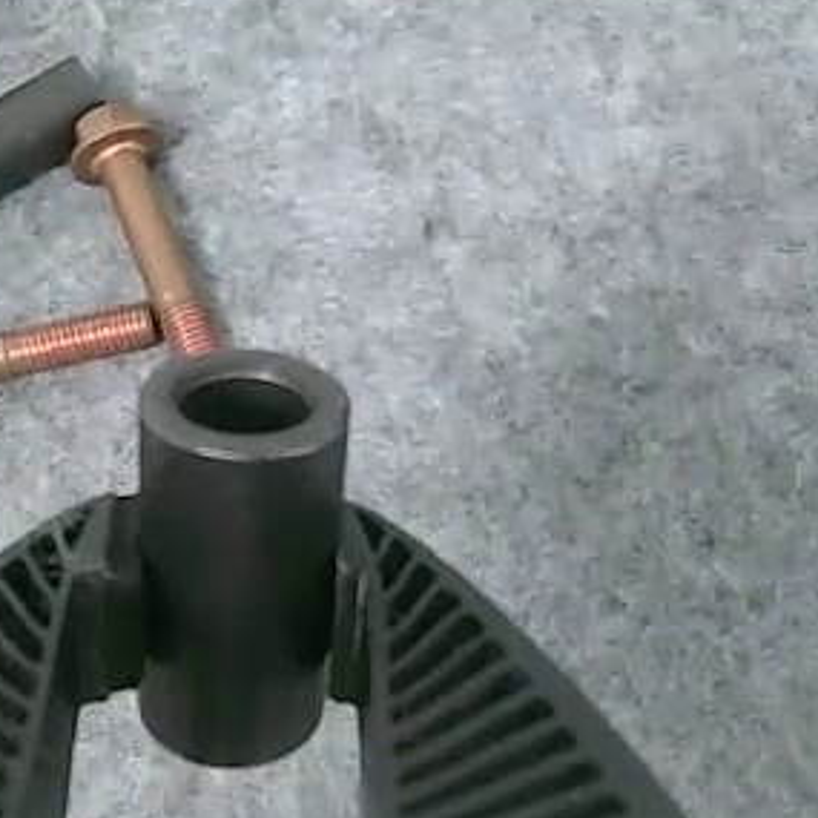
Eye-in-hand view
Q: Tell me how wide the black sleeve is. In centimetres, please.
A: Close to 1.9 cm.
Q: Need depth of the grey bench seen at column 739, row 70 from the camera. In centimetres, please.
A: The depth is 27.2 cm.
Q: How long is the black sleeve in centimetres?
A: About 4.2 cm.
Q: Depth reading at the black sleeve in centimetres?
A: 11.6 cm or so.
